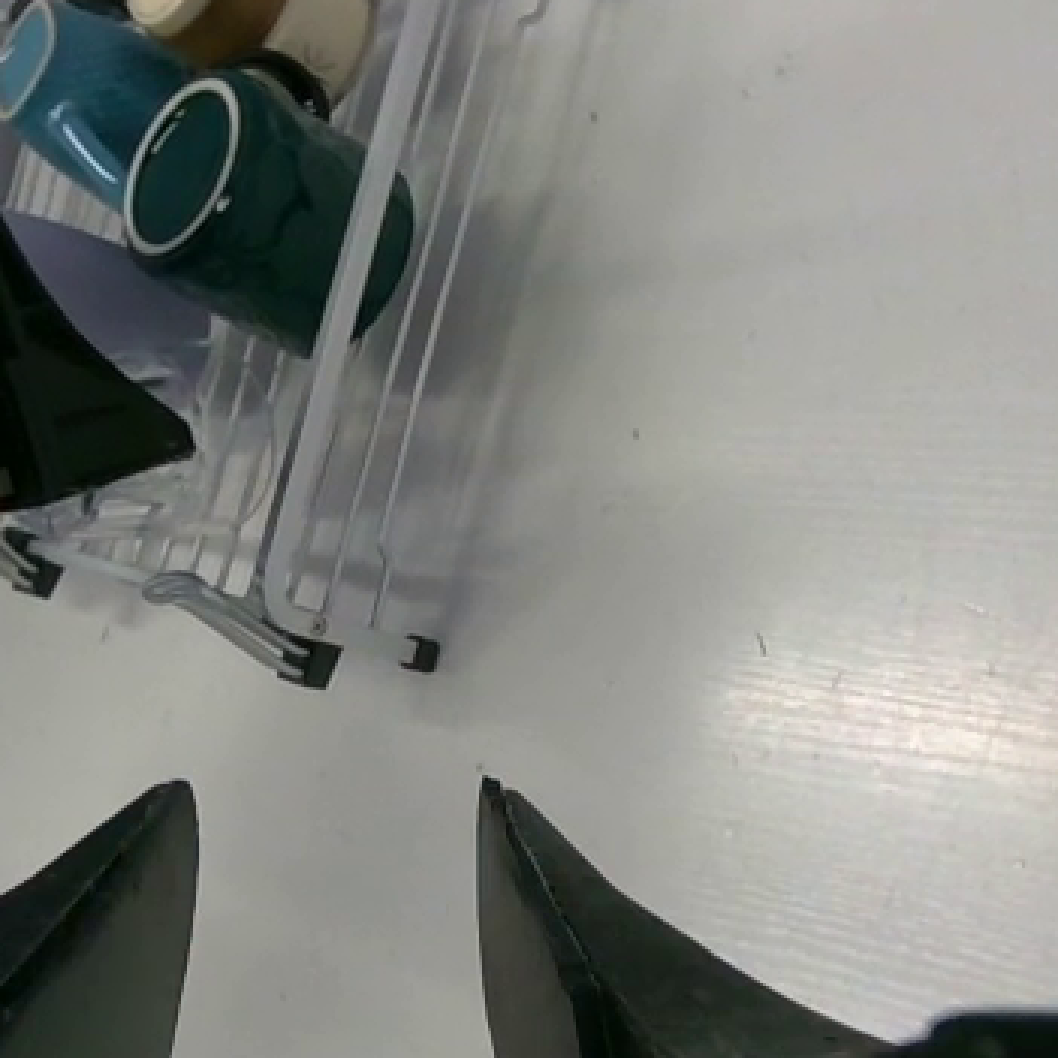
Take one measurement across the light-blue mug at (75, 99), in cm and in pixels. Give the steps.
Actual size ≈ 6.5 cm
Opposite edges: (44, 157), (116, 25)
Size in pixels = √((116 − 44)² + (157 − 25)²) = 150 px
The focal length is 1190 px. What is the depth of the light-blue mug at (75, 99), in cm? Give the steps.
Depth = focal length × actual size / size in pixels = 1190 × 6.5 / 150 = 51.6 cm
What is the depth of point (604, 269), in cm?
46.7
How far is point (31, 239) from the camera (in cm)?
50.6
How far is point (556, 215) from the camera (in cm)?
48.8
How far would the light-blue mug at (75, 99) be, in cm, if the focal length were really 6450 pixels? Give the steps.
Depth = focal length × actual size / size in pixels = 6450 × 6.5 / 150 = 279.5 cm
